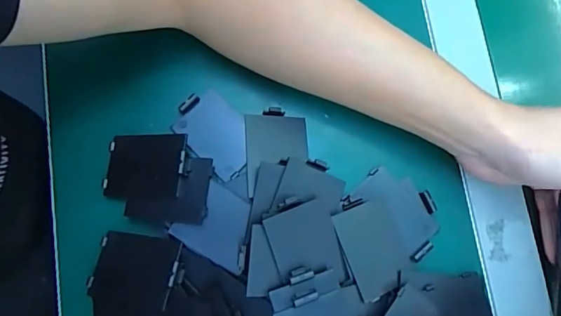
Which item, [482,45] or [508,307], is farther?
[482,45]

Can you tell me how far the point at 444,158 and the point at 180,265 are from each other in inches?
7.90

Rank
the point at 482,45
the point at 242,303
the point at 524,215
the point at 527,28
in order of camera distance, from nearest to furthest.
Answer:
the point at 242,303 < the point at 524,215 < the point at 482,45 < the point at 527,28

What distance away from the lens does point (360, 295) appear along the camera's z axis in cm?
29.0

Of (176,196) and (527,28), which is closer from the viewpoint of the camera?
(176,196)

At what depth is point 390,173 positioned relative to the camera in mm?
315

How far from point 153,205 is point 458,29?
31.8 cm

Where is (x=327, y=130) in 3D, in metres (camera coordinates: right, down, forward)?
(0.035, -0.020, 0.323)

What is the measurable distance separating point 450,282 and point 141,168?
229mm

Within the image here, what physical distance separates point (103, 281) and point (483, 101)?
0.894ft

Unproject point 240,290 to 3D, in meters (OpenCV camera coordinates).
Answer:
(-0.026, 0.086, 0.284)

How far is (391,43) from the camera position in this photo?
0.27m

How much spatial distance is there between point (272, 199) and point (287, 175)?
0.02 metres

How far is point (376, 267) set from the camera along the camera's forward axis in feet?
0.98

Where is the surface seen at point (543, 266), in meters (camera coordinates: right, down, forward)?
(0.187, 0.077, 0.310)

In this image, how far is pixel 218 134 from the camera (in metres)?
0.33

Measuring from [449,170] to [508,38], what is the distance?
1.881 feet

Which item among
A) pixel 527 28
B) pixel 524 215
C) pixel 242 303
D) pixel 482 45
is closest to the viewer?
pixel 242 303

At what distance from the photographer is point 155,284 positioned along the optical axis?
0.28 metres

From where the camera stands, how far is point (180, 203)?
293mm

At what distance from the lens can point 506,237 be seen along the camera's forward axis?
311 mm

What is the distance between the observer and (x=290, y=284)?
0.911 ft
